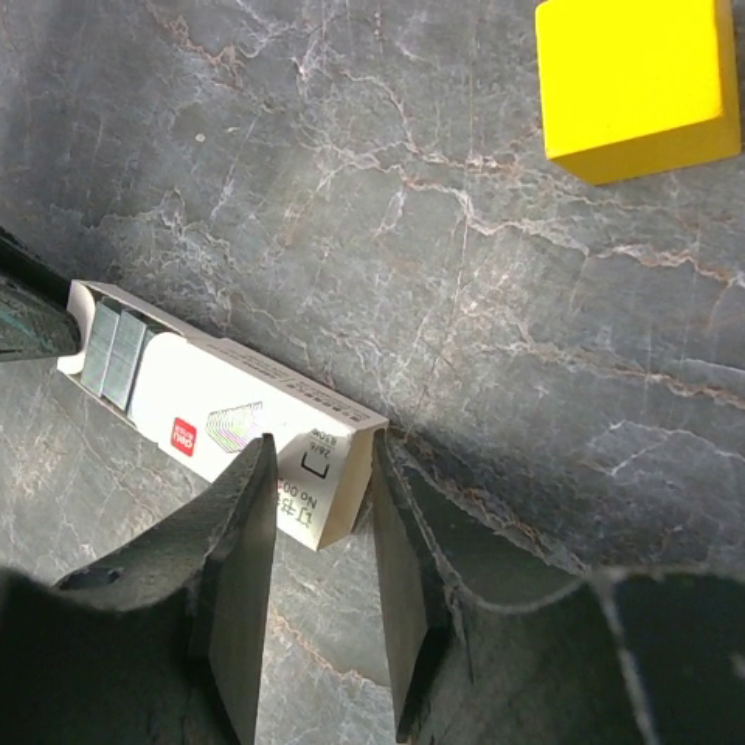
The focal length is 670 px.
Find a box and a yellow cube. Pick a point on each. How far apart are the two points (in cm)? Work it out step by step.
Box: pixel (204, 395), depth ≈ 16.8 cm
Yellow cube: pixel (637, 55), depth ≈ 9.7 cm
Difference across the image ≈ 9.2 cm
Depth difference = 16.8 - 9.7 = 7.1 cm
Distance = √(difference across the image² + depth difference²) = √(9.2² + 7.1²) = 11.6 cm
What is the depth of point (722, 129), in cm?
9.8
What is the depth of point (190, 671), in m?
0.058
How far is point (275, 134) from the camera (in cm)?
17.2
